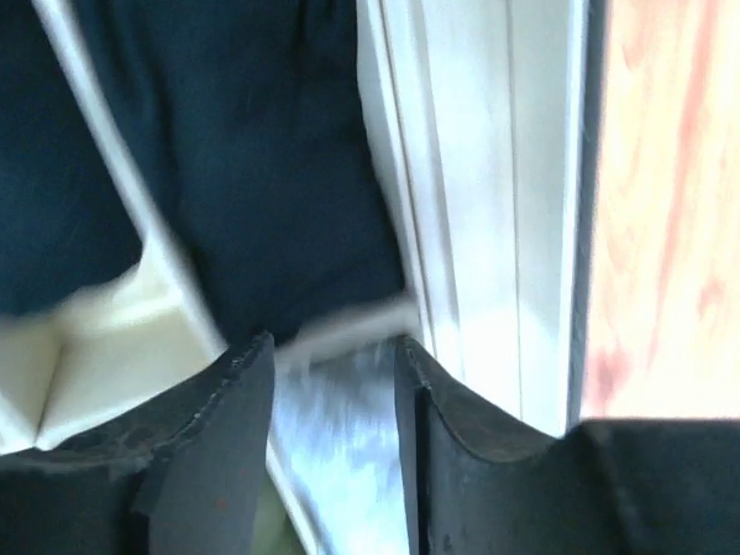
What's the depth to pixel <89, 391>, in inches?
About 6.2 inches.
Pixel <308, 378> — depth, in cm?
It's about 16.3 centimetres away.
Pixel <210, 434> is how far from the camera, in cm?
Depth: 8.4 centimetres.
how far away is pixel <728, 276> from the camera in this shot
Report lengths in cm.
It's roughly 27.4 centimetres from the lens.
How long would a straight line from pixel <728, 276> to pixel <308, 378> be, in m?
Just about 0.232 metres.
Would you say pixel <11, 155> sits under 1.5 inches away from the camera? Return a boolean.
false
